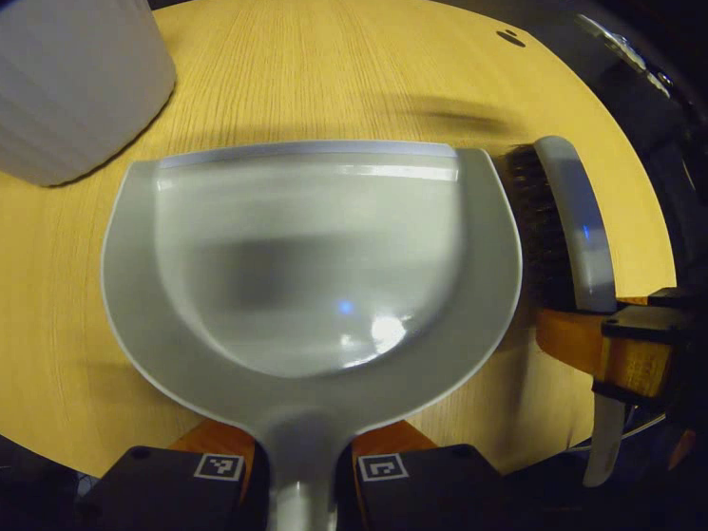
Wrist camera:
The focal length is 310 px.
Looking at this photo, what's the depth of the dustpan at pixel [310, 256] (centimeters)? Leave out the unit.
12.9
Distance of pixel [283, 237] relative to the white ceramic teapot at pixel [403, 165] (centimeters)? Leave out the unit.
Can't see any white ceramic teapot
